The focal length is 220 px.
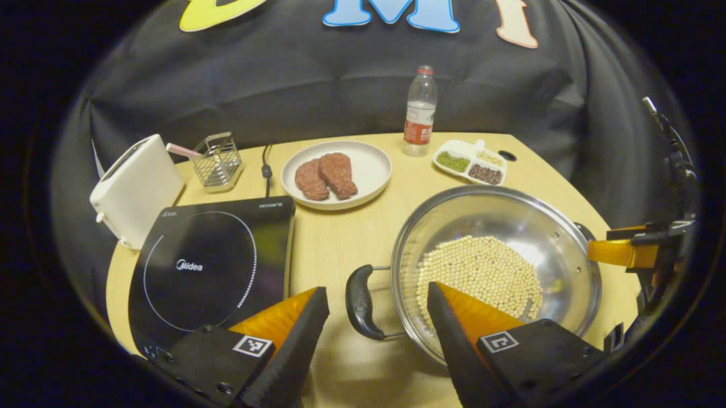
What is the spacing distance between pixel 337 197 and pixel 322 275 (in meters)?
0.16

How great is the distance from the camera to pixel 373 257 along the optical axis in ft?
0.94

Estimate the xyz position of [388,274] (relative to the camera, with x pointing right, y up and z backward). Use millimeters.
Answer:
(33, -106, -270)

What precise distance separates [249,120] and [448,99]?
1.749 ft

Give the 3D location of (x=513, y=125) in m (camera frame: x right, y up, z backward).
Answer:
(0.490, 0.289, -0.534)

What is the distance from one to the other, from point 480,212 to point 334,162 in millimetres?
283

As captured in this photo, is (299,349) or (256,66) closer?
(299,349)

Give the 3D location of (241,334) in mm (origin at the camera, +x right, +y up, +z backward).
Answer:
(-62, -75, -76)

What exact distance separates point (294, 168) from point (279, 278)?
11.18 inches

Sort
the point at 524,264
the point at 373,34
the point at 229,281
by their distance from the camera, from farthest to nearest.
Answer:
1. the point at 373,34
2. the point at 524,264
3. the point at 229,281

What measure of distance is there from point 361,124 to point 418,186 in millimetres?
272

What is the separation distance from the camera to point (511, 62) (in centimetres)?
36.1

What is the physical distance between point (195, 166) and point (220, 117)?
0.641 ft

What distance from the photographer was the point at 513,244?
0.26 meters

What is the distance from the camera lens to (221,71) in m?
0.34

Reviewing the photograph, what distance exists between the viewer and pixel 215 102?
1.314 feet

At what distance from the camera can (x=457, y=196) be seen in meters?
0.27

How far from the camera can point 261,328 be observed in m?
0.09

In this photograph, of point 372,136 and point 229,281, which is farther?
point 372,136

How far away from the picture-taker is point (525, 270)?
0.23m

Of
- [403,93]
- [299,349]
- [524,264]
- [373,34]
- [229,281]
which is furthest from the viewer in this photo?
[403,93]

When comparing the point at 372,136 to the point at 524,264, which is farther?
the point at 372,136

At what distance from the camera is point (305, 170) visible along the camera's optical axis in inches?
16.32
